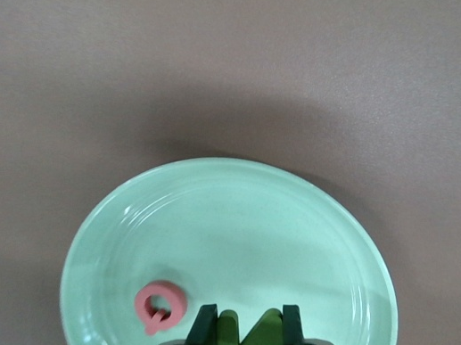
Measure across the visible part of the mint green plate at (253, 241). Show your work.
Physical size: about 17.7 cm
Edges: (65, 264), (379, 255)
Size in pixels = sqrt((379 - 65)^2 + (264 - 255)^2) = 314 px
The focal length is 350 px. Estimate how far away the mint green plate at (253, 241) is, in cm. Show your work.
Depth = focal length * physical size / size in pixels = 350 * 17.7 / 314 = 19.7 cm
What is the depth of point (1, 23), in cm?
19.5
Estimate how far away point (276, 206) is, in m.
0.20
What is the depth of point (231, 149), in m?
0.20
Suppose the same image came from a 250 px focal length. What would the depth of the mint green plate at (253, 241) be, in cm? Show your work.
Depth = focal length * physical size / size in pixels = 250 * 17.7 / 314 = 14.1 cm
